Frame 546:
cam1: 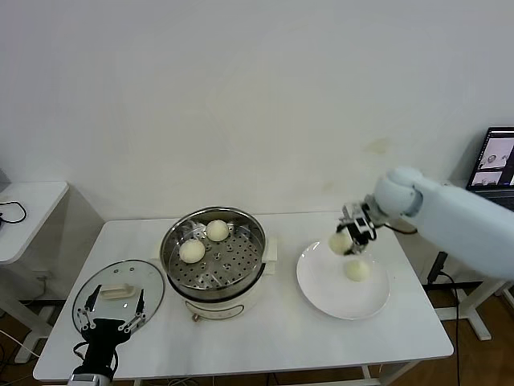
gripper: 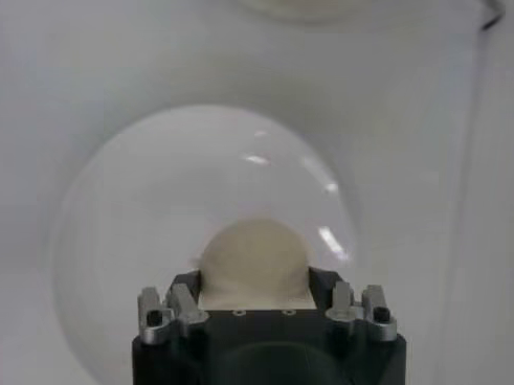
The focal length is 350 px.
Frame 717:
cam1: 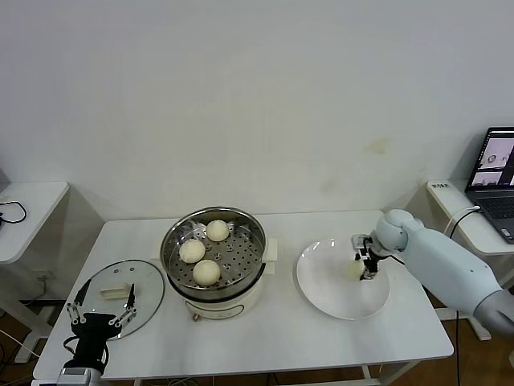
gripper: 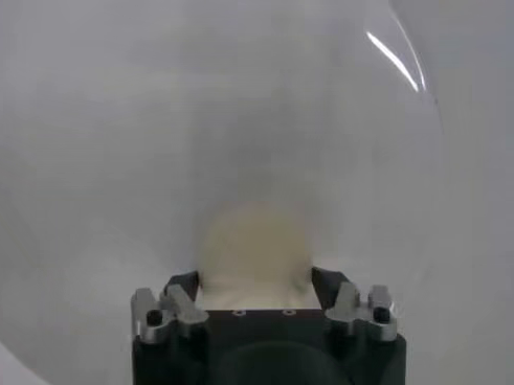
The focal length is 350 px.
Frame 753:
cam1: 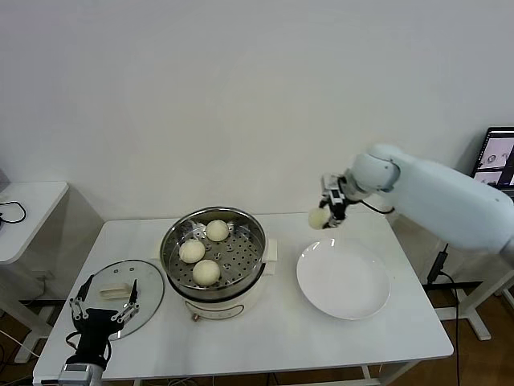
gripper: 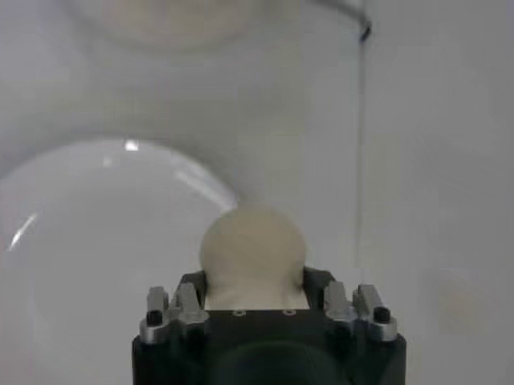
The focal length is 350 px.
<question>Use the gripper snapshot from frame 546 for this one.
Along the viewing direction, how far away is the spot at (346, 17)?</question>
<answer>Approximately 42.4cm</answer>
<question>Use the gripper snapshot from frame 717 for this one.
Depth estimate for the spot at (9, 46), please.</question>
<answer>Approximately 17.9cm</answer>
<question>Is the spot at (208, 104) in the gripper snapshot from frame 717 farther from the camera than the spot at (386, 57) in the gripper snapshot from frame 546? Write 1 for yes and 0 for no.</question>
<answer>0</answer>
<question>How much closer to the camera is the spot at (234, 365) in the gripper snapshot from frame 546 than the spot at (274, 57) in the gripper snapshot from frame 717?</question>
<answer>10.5cm</answer>
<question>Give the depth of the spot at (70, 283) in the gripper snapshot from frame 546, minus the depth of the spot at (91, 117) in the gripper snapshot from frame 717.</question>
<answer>10.9cm</answer>
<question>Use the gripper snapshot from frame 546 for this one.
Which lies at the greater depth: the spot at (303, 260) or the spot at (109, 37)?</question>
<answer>The spot at (109, 37)</answer>
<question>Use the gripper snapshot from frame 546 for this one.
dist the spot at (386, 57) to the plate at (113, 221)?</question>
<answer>Approximately 37.6cm</answer>
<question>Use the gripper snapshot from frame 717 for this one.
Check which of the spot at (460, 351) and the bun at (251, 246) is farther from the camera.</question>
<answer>The spot at (460, 351)</answer>
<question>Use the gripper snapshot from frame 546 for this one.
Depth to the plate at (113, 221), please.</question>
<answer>Approximately 32.9cm</answer>
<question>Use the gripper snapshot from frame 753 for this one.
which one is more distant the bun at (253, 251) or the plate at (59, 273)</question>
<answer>The plate</answer>
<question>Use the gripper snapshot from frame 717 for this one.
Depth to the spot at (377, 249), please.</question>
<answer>Approximately 26.2cm</answer>
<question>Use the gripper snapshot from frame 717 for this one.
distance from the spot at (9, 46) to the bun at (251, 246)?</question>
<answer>Approximately 18.1cm</answer>
